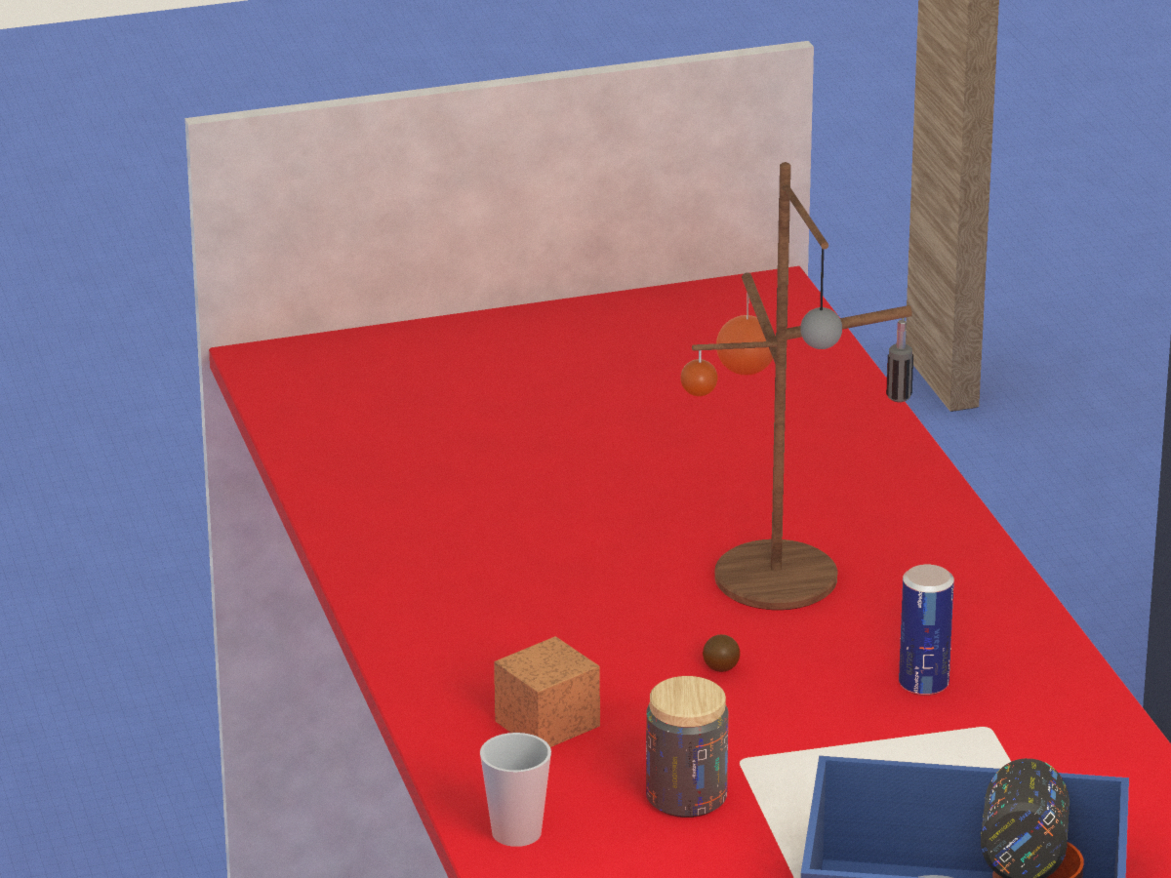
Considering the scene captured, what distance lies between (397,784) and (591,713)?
3.898 ft

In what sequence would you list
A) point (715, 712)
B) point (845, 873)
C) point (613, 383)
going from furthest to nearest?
point (613, 383)
point (715, 712)
point (845, 873)

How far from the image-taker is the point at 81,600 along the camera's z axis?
20.360 feet

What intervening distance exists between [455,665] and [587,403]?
60.3 centimetres

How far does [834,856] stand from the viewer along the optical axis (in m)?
3.994

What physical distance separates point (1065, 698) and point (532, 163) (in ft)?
3.597

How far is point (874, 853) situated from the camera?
13.078 ft

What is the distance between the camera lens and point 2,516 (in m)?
6.431

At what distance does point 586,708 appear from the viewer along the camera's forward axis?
419.2 cm

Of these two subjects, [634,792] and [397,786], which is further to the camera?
[397,786]

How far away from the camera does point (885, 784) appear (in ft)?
12.946

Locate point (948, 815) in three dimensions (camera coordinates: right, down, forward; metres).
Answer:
(0.353, 0.367, 3.953)

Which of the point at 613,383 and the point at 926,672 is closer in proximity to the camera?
the point at 926,672

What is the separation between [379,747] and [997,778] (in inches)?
62.87

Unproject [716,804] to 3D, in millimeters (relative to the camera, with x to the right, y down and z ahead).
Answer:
(132, 367, 4069)

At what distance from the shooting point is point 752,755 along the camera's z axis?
4.167 meters

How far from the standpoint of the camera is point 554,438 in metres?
4.757
